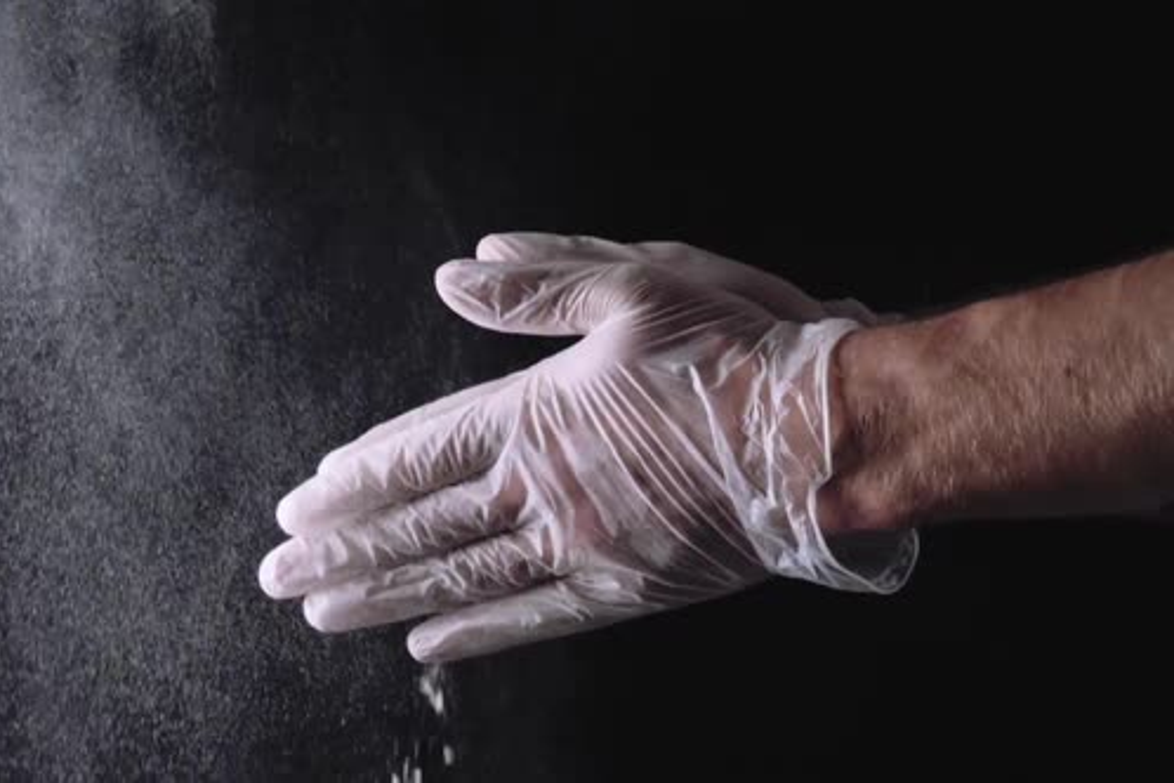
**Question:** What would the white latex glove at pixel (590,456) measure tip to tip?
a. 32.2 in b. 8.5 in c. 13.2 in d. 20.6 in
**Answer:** b

